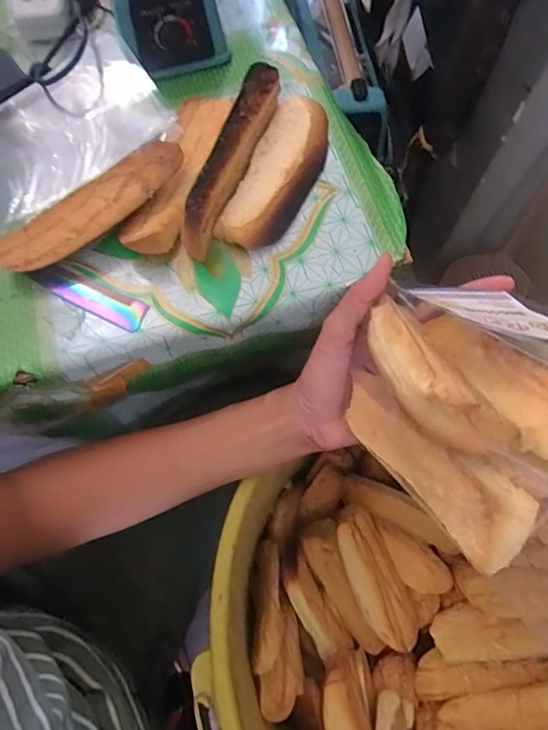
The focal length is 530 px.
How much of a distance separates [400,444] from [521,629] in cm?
31.2

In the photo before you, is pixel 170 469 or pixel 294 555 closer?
pixel 170 469

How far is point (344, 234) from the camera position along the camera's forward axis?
36.7 cm

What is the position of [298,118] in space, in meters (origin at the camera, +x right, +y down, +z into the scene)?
(0.018, -0.181, 0.385)

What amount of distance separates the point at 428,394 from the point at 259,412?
5.54 inches

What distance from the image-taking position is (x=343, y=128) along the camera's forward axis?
40.4cm

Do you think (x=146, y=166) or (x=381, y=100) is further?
(x=381, y=100)

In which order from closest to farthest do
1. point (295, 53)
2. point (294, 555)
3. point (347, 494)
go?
point (295, 53) < point (294, 555) < point (347, 494)

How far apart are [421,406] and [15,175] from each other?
330mm

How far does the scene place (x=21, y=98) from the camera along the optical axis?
1.331 feet

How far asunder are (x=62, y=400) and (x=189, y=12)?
0.31m

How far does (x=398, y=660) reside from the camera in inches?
20.64

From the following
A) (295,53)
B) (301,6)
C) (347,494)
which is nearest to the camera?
(295,53)

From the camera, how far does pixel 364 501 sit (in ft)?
1.81

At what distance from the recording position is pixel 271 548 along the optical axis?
0.51 meters

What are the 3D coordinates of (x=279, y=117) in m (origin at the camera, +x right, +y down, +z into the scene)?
(0.004, -0.182, 0.386)

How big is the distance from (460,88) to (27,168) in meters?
0.40

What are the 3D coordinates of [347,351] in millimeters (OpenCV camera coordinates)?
(47, -9, 339)

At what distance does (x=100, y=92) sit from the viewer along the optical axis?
40.0cm

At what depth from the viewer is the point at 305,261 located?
0.36m

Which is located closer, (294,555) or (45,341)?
(45,341)

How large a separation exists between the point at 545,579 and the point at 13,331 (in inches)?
19.31

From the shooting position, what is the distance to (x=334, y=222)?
370 mm
